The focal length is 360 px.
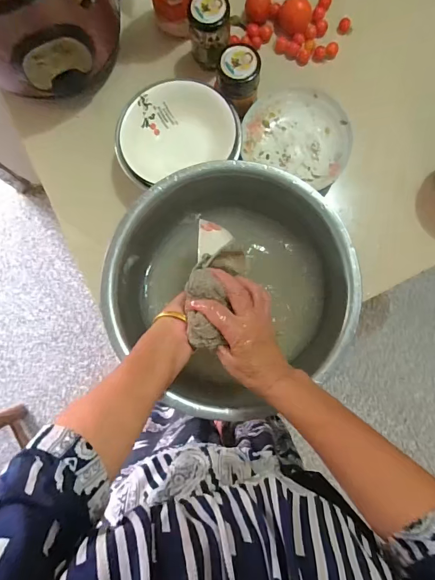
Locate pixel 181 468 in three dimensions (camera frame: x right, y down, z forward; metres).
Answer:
(-0.039, 0.194, 0.399)

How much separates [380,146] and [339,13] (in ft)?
0.790

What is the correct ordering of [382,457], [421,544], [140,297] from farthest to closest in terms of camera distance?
[140,297] → [382,457] → [421,544]

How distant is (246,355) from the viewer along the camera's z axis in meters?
0.391

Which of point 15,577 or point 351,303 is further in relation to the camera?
point 351,303

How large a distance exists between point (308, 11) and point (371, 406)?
3.370 ft

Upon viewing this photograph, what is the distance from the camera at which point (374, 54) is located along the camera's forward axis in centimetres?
60.5

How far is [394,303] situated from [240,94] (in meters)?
0.863

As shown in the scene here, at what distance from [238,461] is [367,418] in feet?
2.806

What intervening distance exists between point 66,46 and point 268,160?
1.094 ft

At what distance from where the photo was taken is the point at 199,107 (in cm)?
56.6

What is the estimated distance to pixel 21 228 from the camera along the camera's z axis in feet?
3.908

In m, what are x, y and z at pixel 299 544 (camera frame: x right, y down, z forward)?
(0.059, 0.182, 0.264)

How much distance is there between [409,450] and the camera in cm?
111.3

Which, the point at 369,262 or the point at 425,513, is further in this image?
the point at 369,262

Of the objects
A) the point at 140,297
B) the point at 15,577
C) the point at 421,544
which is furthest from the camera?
the point at 140,297

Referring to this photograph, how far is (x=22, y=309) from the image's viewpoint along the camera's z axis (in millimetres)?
1178

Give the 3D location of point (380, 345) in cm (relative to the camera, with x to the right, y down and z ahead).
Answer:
(50.9, 17.1, 113.9)

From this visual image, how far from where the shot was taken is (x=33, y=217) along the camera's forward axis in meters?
1.184

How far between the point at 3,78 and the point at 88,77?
128 mm

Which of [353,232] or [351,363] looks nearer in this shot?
[353,232]

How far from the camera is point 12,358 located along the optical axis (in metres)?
1.157

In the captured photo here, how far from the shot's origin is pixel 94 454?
12.07 inches
